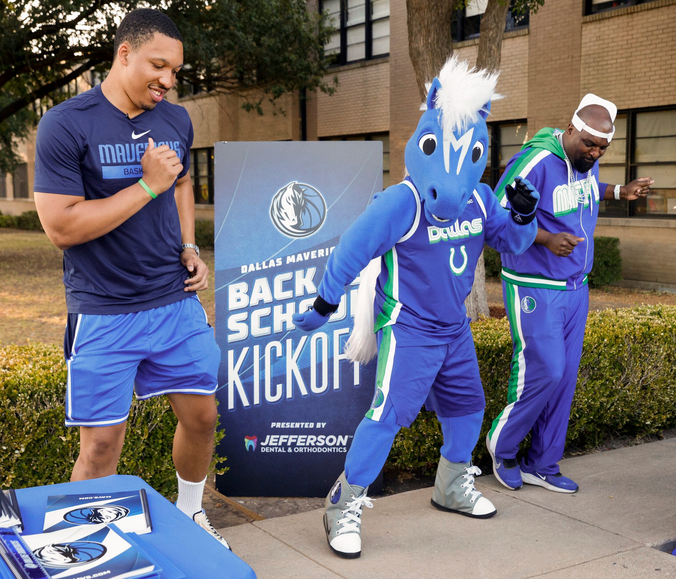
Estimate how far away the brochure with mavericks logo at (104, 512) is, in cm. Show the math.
Edge pixels: (45, 511), (149, 511)
Actual size ≈ 22.3 cm
Apparent size = 149 − 45 = 104 px
Focal length ≈ 720 px
Distance = focal length × actual size / apparent size = 720 × 22.3 / 104 = 154.4 cm
